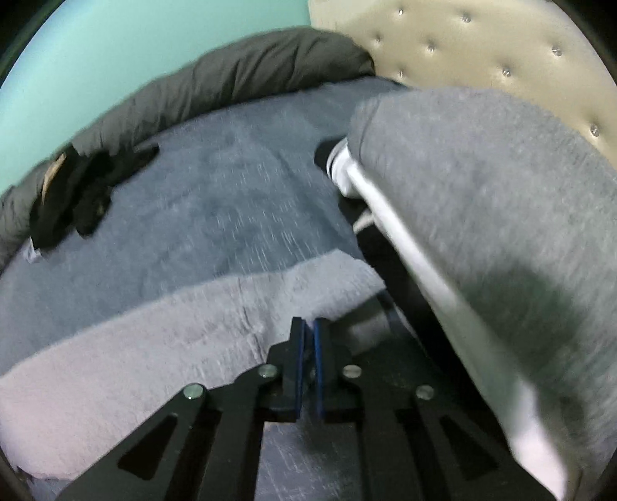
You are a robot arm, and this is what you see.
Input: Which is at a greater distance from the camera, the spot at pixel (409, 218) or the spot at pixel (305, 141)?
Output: the spot at pixel (305, 141)
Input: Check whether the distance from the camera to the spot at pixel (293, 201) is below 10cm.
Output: no
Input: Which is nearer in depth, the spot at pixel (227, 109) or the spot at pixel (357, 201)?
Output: the spot at pixel (357, 201)
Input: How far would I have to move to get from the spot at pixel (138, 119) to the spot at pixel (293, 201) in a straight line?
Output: 53.2cm
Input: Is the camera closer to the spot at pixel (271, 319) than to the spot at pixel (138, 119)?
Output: yes
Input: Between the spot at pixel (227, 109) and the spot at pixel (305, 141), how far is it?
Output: 31.3cm
